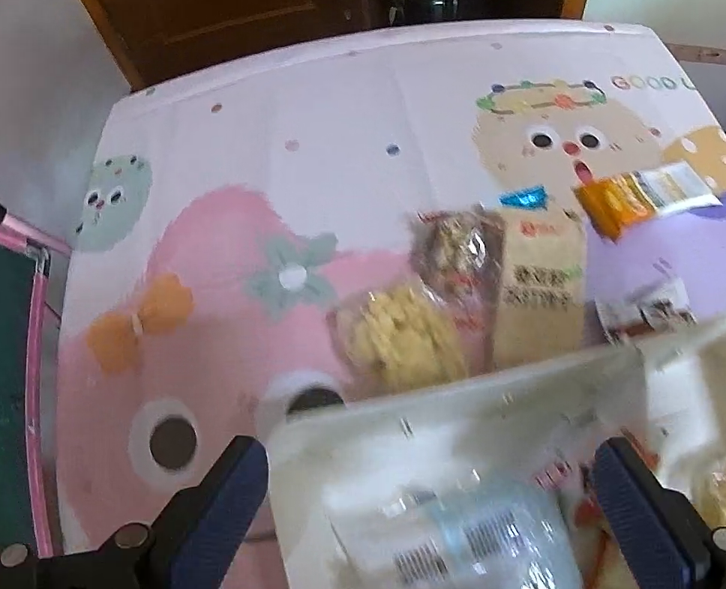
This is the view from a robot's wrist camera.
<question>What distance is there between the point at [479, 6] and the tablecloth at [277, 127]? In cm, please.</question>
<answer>About 85.7 cm, straight-line.</answer>
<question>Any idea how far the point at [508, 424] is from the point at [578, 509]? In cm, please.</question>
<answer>Somewhere around 6.7 cm.</answer>
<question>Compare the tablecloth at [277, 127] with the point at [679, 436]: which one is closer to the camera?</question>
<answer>Closer: the point at [679, 436]</answer>
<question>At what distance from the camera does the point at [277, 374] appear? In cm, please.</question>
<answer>It's 30.7 cm away.</answer>
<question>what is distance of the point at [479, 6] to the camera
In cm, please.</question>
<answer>Around 94.8 cm.</answer>
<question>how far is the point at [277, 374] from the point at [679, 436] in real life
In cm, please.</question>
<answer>It comes to 27.8 cm.</answer>
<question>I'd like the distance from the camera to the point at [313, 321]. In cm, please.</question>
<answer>31.8 cm, roughly.</answer>
